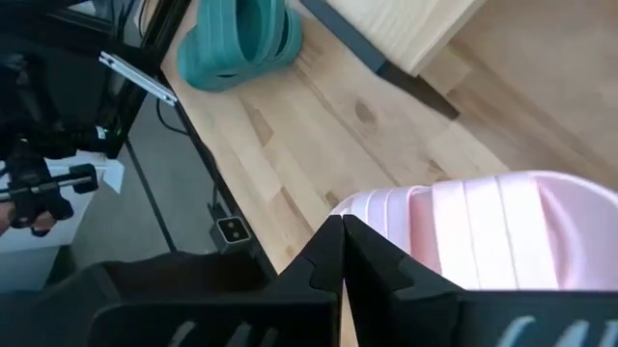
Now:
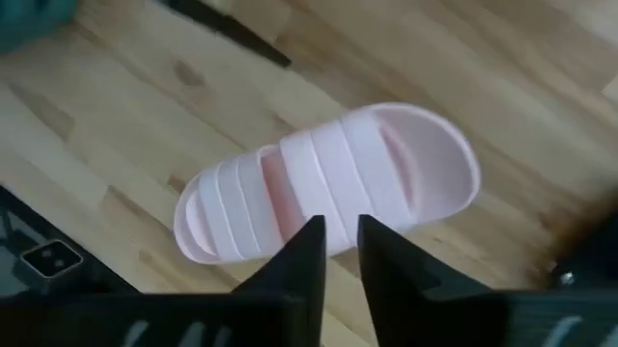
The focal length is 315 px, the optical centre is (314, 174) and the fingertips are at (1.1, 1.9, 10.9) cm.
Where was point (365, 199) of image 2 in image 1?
[508, 259]
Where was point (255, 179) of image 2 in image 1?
[401, 212]
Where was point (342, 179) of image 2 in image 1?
[486, 235]
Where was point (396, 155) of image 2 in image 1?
[554, 228]
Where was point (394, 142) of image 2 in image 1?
[555, 213]
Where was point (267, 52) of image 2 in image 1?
[439, 105]
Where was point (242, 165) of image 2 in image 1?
[392, 197]
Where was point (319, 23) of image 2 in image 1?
[496, 82]
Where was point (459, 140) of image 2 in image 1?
out of view
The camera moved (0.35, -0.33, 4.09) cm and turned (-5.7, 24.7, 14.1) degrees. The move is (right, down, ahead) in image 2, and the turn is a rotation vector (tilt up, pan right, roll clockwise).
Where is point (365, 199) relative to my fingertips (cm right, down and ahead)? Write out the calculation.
Same point in image 1: (508, 259)
Lens distortion: small
Corrected for the turn = (508, 259) rotated by (5.7, -24.7, -14.1) degrees = (360, 190)
Shift in y = 190 - 199 = -9 px, too small to triangulate
Depth by eye ≈ 21.9 cm
Right of the camera = (x - centre x) × depth / focal length = (365 - 314) × 21.9 / 315 = 3.5 cm
Down from the camera = (y - centre y) × depth / focal length = (199 - 174) × 21.9 / 315 = 1.7 cm
From the fingertips = (right, down, depth) - fingertips = (3.5, 1.7, 21.9) - (1.1, 1.9, 10.9) = (2.4, -0.2, 11.0) cm
Between the fingers? no
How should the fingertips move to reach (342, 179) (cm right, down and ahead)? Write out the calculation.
Same point in image 1: (486, 235)
Lens distortion: small
Corrected for the turn = (486, 235) rotated by (5.7, -24.7, -14.1) degrees = (340, 175)
Shift in y = 175 - 179 = -4 px, too small to triangulate
Depth by eye ≈ 21.9 cm
Right of the camera = (x - centre x) × depth / focal length = (342 - 314) × 21.9 / 315 = 1.9 cm
Down from the camera = (y - centre y) × depth / focal length = (179 - 174) × 21.9 / 315 = 0.3 cm
From the fingertips = (right, down, depth) - fingertips = (1.9, 0.3, 21.9) - (1.1, 1.9, 10.9) = (0.8, -1.6, 11.0) cm
Between the fingers? no
